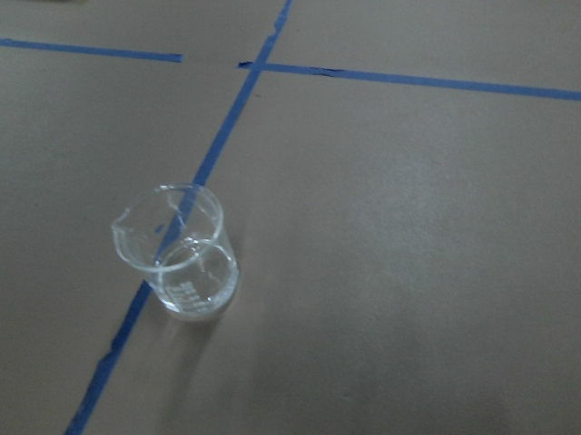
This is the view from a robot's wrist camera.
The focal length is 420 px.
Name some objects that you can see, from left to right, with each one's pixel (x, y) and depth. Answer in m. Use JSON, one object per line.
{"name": "blue tape", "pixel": [8, 43], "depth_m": 0.410}
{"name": "blue tape", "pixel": [105, 366], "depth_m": 0.221}

